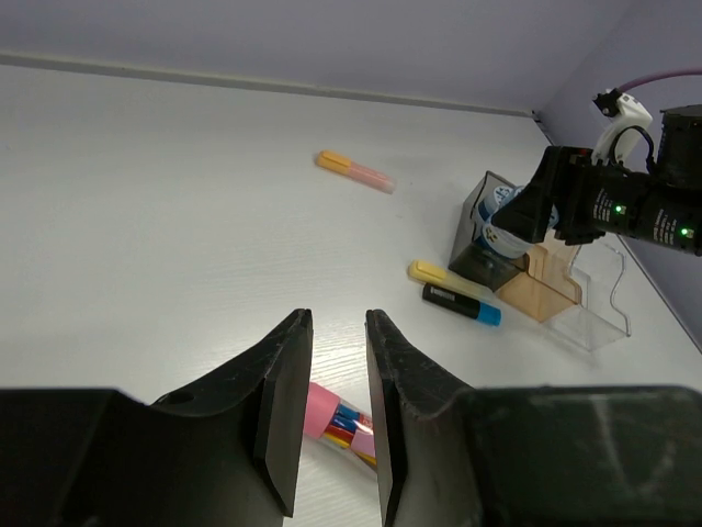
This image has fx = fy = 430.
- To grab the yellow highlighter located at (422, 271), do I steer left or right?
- Right.
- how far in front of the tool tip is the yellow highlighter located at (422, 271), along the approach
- 252 mm.
